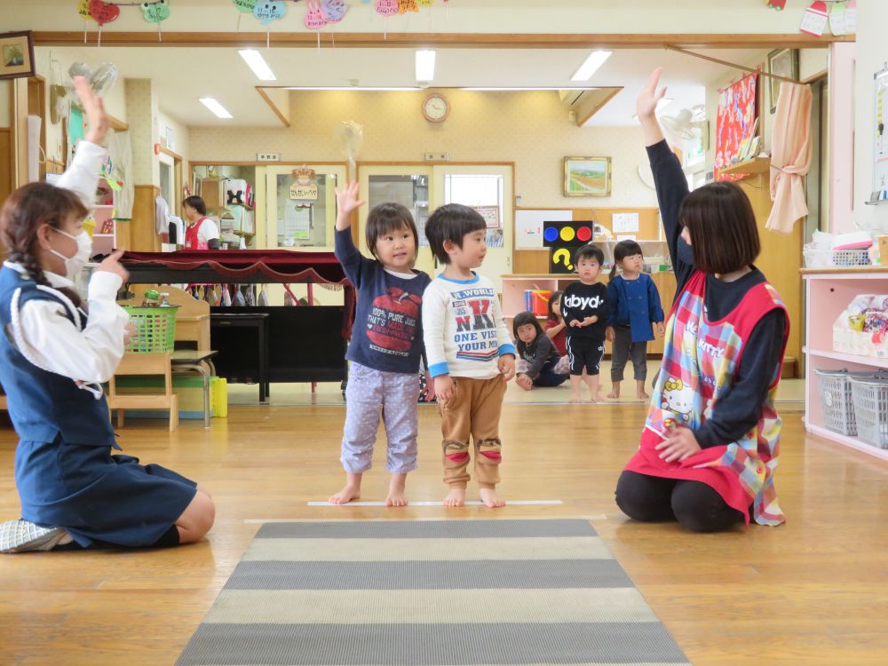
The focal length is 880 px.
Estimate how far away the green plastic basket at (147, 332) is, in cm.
429.7
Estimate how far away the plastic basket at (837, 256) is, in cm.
414.5
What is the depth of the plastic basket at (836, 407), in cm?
403.1
